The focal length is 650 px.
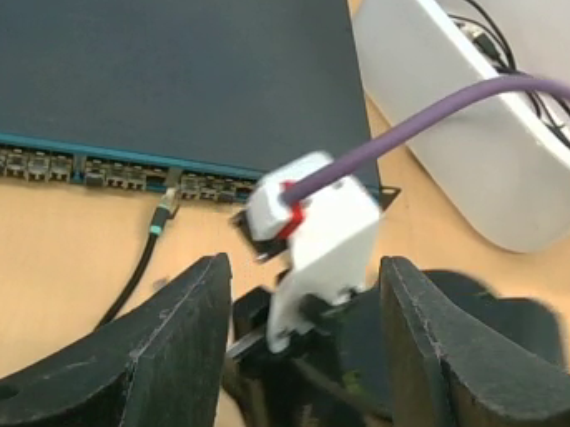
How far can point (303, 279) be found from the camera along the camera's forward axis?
0.873ft

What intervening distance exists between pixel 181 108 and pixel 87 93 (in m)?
0.07

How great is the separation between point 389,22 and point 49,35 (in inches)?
10.79

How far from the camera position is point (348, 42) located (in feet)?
1.97

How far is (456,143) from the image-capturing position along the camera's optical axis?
544 millimetres

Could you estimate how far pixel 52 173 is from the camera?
1.527 ft

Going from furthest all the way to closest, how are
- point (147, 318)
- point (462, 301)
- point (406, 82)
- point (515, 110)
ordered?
point (406, 82), point (515, 110), point (462, 301), point (147, 318)

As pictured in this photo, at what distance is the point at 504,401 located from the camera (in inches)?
2.60

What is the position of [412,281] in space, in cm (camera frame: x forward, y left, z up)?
(12.0, -2.4, -1.3)

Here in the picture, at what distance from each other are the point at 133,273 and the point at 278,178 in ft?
0.73

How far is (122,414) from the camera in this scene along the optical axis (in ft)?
0.24

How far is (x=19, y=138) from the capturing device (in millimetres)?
439

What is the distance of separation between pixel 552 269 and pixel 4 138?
472 millimetres

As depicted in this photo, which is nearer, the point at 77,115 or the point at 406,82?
the point at 77,115

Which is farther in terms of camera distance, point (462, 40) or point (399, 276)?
point (462, 40)

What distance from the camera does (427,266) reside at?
1.796 feet

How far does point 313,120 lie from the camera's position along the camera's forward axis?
1.753 ft

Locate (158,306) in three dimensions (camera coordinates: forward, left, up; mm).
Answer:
(111, 21, -16)

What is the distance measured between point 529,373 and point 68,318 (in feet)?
1.29

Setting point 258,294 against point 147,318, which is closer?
point 147,318

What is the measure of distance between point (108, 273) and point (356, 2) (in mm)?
422

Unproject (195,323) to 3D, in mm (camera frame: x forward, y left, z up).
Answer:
(110, 15, -18)

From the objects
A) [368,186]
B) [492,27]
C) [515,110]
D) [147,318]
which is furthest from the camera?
[492,27]
